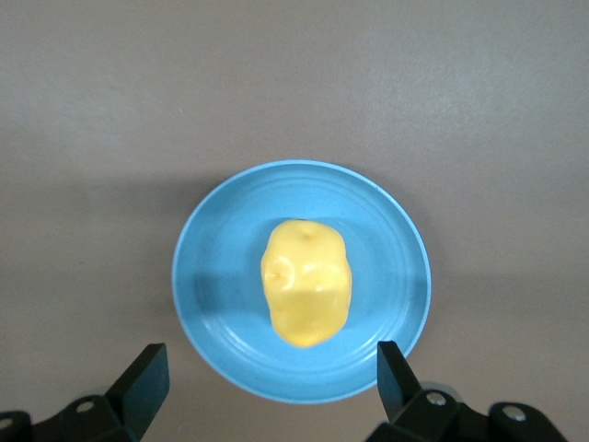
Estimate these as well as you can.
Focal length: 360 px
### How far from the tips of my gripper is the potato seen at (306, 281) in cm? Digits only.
7.7

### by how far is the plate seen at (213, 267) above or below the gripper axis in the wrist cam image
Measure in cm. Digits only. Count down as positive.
-0.8

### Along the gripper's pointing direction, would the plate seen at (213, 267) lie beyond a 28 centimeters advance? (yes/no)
no

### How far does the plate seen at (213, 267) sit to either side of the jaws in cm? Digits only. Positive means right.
-5.6

